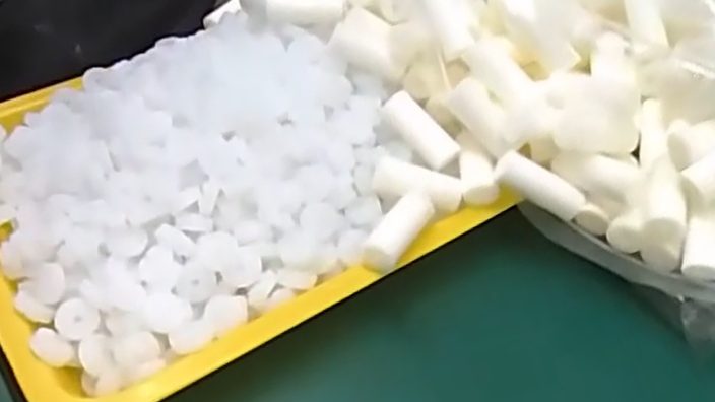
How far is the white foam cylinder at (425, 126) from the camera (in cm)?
45.5
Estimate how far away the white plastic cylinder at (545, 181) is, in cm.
42.9
